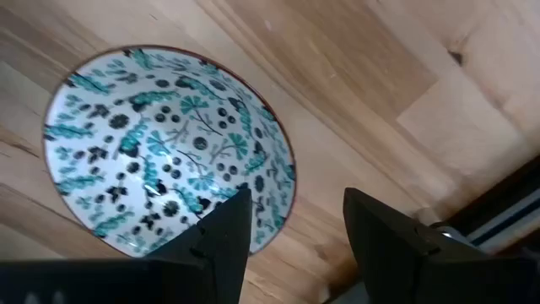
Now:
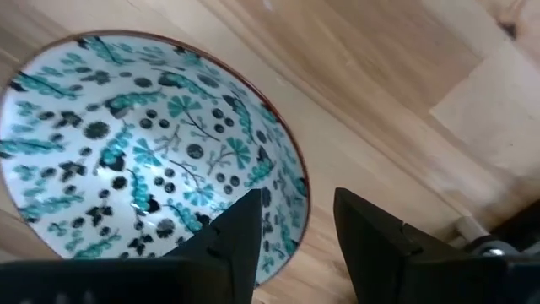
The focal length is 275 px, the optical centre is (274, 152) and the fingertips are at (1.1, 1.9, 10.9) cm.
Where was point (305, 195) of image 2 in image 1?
[293, 179]
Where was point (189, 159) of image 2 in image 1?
[194, 149]
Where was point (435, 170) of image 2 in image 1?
[401, 168]
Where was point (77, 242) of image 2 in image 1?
[99, 215]
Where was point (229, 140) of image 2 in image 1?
[231, 135]
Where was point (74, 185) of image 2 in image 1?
[98, 167]
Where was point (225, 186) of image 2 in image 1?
[224, 174]
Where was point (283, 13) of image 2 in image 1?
[281, 33]
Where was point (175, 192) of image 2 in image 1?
[180, 178]
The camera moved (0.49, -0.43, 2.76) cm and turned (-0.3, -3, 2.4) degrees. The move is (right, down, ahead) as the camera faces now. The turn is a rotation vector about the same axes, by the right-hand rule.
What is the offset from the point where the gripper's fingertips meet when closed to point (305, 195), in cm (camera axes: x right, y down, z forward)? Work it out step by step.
Same point in image 1: (293, 179)
Lens distortion: small
Corrected for the turn = (293, 179) rotated by (0.3, 3, -2.4) degrees = (309, 177)
Disparity in y = 177 - 195 = -18 px
Pixels from centre = 177 - 152 = 25 px
Depth = (focal length * move down - pixels from centre * move ahead) / disparity = (275 * (-0.43) - 25 * 2.76) / (-18) = (-118.25 - 69) / (-18) = -187.25 / (-18) = 10.4 cm
Right of the camera = (x - centre x) * depth / focal length = (305 - 274) * 10.4 / 275 = 1.2 cm
Down from the camera = (y - centre y) * depth / focal length = (195 - 152) * 10.4 / 275 = 1.6 cm
From the fingertips = (right, down, depth) - fingertips = (1.2, 1.6, 10.4) - (1.1, 1.9, 10.9) = (0.1, -0.3, -0.5) cm
Between the fingers? yes
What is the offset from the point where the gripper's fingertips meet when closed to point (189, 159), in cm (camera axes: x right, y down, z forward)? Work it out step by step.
Same point in image 1: (194, 149)
Lens distortion: small
Corrected for the turn = (194, 149) rotated by (0.3, 3, -2.4) degrees = (209, 151)
Disparity in x = 209 - 189 = 20 px
Pixels from centre = 209 - 274 = -65 px
Depth = (focal length * move right - pixels from centre * move ahead) / disparity = (275 * 0.49 - (-65) * 2.76) / 20 = (134.75 - (-179.4)) / 20 = 314.15 / 20 = 15.7 cm
Right of the camera = (x - centre x) * depth / focal length = (189 - 274) * 15.7 / 275 = -4.9 cm
Down from the camera = (y - centre y) * depth / focal length = (159 - 152) * 15.7 / 275 = 0.4 cm
From the fingertips = (right, down, depth) - fingertips = (-4.9, 0.4, 15.7) - (1.1, 1.9, 10.9) = (-6.0, -1.5, 4.8) cm
Between the fingers? no
